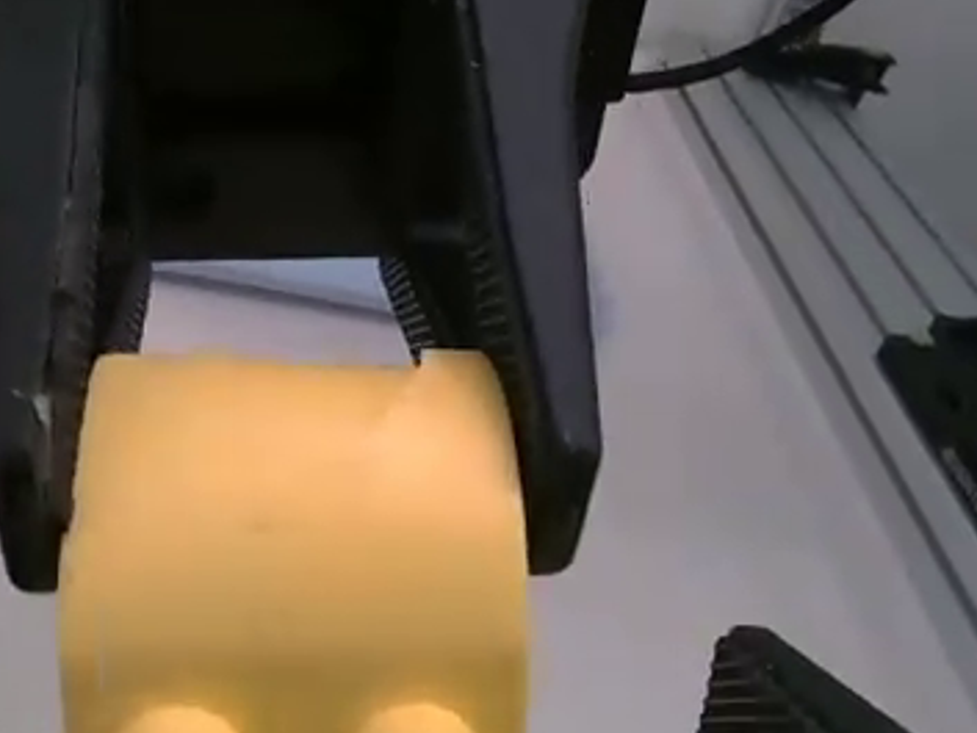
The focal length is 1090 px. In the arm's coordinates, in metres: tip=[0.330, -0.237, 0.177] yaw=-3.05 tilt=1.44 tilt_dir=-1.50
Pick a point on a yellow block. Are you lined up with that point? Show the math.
Yellow block: at (300, 632)
Where the gripper would land if lowered vertically: (350, 695)
Gap right in the picture ≈ -0.006 m
Gap up in the picture ≈ -0.012 m, ignoring height (the point only appears above the landing spot because of the viewpoint)
Picture right, in the arm's axes = (cos(yaw), sin(yaw)) = (cos(-3.05), sin(-3.05)) = (-0.996, -0.091)
Picture up, in the arm's axes = (-sin(yaw), cos(yaw)) = (0.091, -0.996)
Move = gap right × picture right + gap up × picture up = -0.006 × (-0.996, -0.091) + (-0.012) × (0.091, -0.996) = (0.005, 0.012) m
Goal = tip + move = (0.330, -0.237) + (0.005, 0.012) = (0.335, -0.225) m
Length of the move = √(0.005² + 0.012²) = 0.013 m
Lined up (within 0.02 m)? 0.013 < 0.02, so yes
